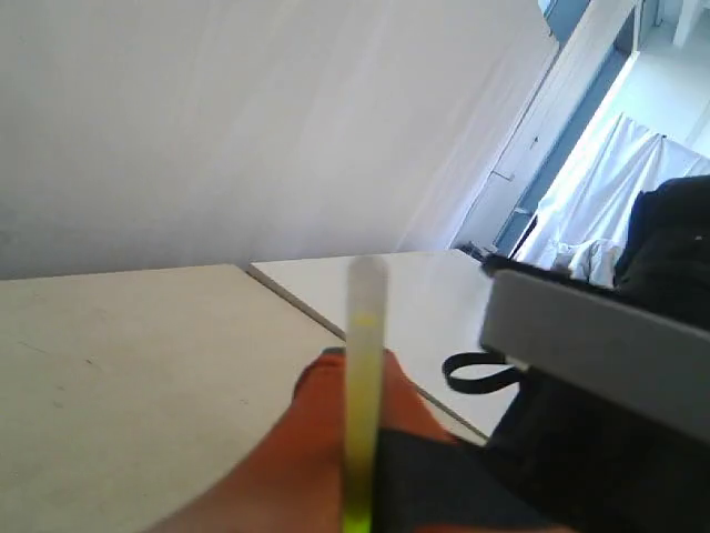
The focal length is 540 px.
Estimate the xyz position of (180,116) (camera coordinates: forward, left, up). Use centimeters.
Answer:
(94.0, 29.6, 21.6)

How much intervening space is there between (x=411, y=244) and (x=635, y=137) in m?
3.015

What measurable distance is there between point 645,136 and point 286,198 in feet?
12.687

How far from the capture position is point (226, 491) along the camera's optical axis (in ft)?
0.218

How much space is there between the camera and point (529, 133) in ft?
14.482

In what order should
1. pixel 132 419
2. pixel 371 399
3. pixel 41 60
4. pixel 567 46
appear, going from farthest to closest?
pixel 567 46 > pixel 41 60 > pixel 132 419 > pixel 371 399

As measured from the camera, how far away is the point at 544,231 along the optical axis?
14.282 feet

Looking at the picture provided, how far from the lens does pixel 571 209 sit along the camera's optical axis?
14.169 feet

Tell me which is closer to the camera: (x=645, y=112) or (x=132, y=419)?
(x=132, y=419)

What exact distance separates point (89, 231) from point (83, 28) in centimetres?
32.5

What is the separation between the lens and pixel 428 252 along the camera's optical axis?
7.050 ft

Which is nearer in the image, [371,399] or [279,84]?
[371,399]

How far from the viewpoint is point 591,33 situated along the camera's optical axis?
169.38 inches

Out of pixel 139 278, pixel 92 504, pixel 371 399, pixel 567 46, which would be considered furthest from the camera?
pixel 567 46

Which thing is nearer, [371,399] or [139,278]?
[371,399]

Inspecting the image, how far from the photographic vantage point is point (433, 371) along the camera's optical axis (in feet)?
3.442

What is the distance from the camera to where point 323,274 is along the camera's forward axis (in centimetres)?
127.7

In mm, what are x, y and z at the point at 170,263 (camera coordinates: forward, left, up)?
(1094, 365, -43)

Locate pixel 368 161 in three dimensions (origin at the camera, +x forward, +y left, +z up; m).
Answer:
(1.563, -0.045, 0.231)

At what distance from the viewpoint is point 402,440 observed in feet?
0.263

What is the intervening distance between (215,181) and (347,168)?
48.2cm

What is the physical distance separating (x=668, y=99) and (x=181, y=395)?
19.509 feet

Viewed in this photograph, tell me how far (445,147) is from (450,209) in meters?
0.416
